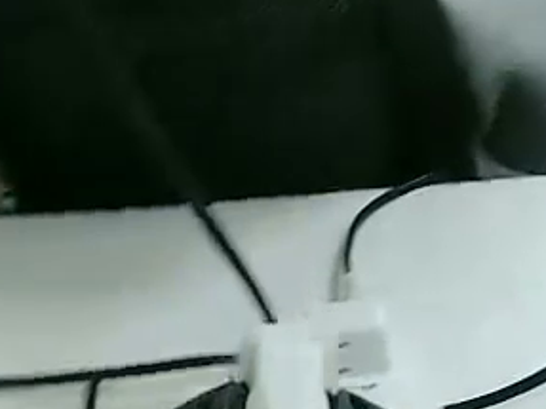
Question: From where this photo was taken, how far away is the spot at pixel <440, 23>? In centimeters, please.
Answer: 48.2 cm.

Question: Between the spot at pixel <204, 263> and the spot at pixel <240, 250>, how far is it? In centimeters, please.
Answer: 2.0 cm.

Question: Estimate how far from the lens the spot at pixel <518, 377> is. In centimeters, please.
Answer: 31.5 cm.

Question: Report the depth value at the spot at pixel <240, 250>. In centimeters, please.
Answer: 43.6 cm.

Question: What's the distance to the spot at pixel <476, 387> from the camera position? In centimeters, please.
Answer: 31.5 cm.

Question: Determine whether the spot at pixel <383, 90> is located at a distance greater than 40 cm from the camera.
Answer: Yes.

